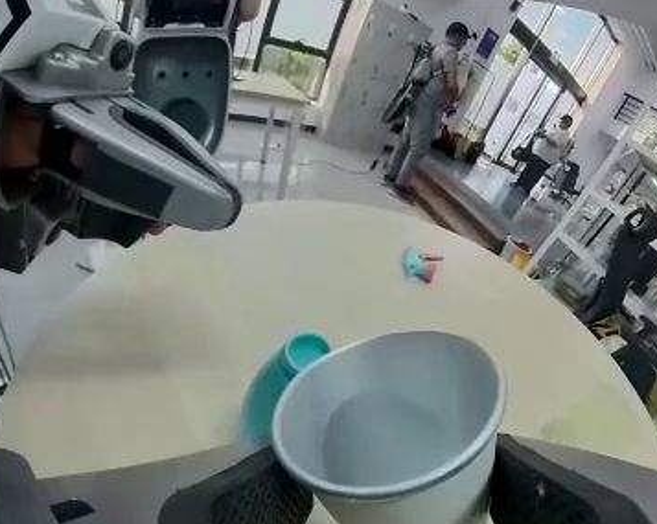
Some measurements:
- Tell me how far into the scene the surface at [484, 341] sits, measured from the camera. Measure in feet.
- About 1.2 feet.
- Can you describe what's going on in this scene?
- A gripper holds a white cup over a pale round table, where a teal cup and a small teal and pinkish-red object also sit. Another robotic device reaches in from the upper left. Behind the table is a bright room with large windows, shelving and a couple of people.
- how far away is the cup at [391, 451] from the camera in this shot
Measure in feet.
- About 0.3 feet.
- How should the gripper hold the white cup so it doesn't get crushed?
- Grip its sides gently and evenly.
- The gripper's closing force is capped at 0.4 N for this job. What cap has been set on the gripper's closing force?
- The closing force is capped at 0.4 N.
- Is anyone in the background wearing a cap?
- Yes, a standing person in the background has a dark cap on.
